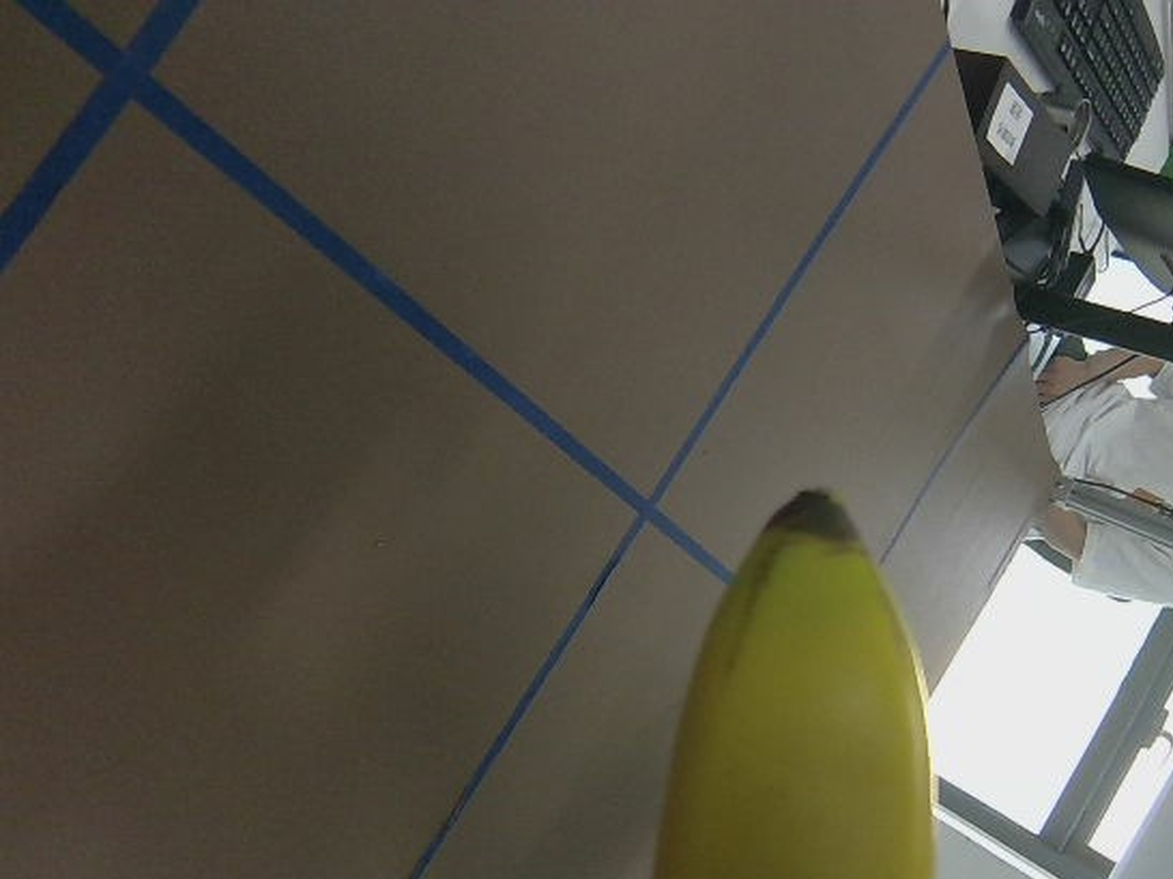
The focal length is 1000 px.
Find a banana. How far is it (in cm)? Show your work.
Position in the image: (795, 869)
Edge pixels: (673, 759), (931, 769)
Size in pixels = √((931 − 673)² + (769 − 759)²) = 258 px
True size ≈ 3.1 cm
Distance from the camera = focal length × true size ÷ size in pixels = 1000 × 3.1 ÷ 258 = 12.0 cm
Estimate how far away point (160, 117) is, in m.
0.345
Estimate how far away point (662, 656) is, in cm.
75.2
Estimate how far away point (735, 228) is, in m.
0.610
